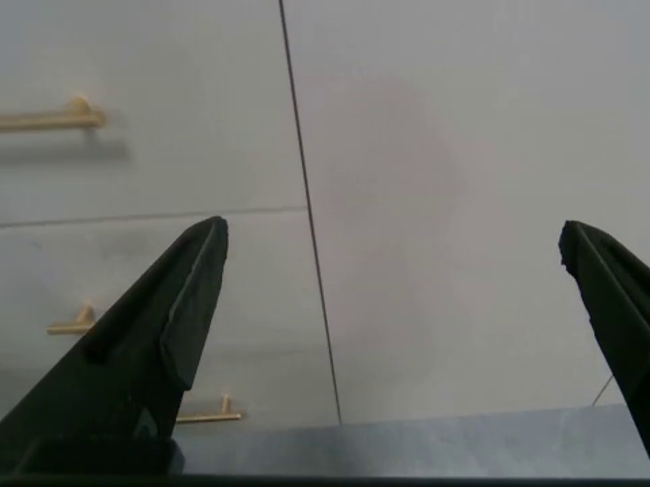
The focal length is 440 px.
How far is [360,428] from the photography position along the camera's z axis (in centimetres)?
77.1

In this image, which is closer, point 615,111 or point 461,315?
point 615,111

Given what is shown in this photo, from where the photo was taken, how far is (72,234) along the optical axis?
1.311 feet

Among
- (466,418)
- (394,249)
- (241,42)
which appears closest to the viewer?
(241,42)

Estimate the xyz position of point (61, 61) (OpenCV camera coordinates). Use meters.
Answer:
(-0.164, -0.114, 0.291)

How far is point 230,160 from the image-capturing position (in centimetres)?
34.3

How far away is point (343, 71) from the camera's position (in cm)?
29.0

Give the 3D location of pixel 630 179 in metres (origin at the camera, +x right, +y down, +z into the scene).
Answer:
(0.255, -0.054, 0.346)

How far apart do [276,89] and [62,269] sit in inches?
11.02

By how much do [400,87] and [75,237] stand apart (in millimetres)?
304

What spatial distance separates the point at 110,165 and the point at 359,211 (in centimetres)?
19.6

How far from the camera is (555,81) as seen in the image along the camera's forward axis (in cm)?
28.9

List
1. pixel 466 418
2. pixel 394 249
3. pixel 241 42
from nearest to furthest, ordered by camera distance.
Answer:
1. pixel 241 42
2. pixel 394 249
3. pixel 466 418

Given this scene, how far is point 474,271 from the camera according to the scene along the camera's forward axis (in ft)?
1.440

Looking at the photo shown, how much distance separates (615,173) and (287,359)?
1.351 feet

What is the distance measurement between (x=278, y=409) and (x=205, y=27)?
54.8 cm

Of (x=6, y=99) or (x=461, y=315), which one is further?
(x=461, y=315)

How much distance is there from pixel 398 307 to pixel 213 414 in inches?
13.38

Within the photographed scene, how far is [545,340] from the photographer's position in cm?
54.0

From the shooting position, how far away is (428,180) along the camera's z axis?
0.354 meters

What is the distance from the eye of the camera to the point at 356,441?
0.757 metres

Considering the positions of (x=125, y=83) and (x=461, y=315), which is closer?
(x=125, y=83)

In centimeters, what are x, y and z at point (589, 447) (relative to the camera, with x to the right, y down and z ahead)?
(44.2, 34.1, 69.5)
